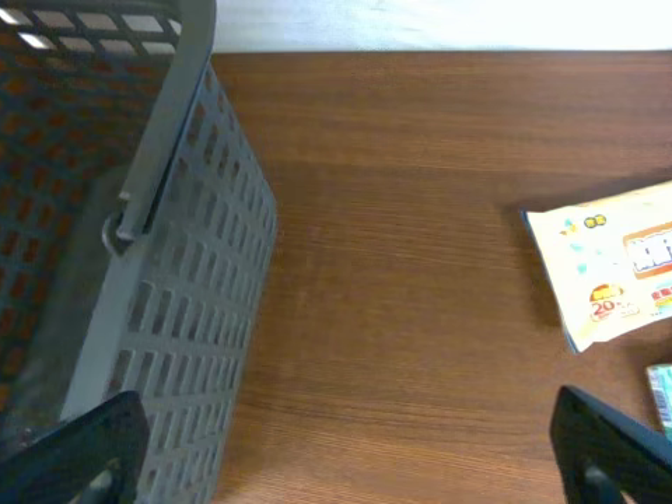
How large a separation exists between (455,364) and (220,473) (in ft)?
0.822

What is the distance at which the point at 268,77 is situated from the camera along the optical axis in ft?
1.840

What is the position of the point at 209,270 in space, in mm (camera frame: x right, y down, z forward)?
(-87, 13, 317)

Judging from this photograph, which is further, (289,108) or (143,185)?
(289,108)

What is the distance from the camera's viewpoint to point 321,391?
44.6 centimetres

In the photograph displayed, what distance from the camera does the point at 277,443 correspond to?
44.1 centimetres

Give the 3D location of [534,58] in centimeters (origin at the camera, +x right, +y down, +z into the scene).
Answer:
(22.2, -21.8, 49.9)

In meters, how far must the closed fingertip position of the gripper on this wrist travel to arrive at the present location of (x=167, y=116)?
0.178

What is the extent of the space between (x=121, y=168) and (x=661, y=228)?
55.2cm

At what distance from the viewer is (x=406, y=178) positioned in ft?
1.605

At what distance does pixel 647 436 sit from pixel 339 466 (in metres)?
0.398

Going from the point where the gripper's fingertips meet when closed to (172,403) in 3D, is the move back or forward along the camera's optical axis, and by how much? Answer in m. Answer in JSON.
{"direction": "forward", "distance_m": 0.197}

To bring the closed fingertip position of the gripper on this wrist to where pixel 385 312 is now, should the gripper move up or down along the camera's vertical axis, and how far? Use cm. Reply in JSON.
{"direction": "down", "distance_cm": 2.7}

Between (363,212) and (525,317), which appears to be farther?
(363,212)

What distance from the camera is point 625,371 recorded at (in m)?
0.398

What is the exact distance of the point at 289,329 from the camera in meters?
0.468

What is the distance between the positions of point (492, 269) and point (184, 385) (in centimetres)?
30.1

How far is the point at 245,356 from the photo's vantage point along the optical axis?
0.436m

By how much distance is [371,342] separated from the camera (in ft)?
1.475

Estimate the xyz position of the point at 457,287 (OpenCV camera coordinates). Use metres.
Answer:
(0.120, 0.035, 0.447)

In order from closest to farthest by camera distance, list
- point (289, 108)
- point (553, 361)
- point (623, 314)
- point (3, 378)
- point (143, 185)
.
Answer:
point (143, 185) < point (623, 314) < point (553, 361) < point (3, 378) < point (289, 108)

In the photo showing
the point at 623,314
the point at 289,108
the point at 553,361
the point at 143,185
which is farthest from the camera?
the point at 289,108

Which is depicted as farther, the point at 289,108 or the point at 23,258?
the point at 289,108

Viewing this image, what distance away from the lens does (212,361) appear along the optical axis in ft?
1.157

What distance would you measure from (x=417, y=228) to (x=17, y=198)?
1.288 feet

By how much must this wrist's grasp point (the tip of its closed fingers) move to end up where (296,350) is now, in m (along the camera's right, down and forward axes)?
(-0.042, 0.066, 0.366)

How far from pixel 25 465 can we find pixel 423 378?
397mm
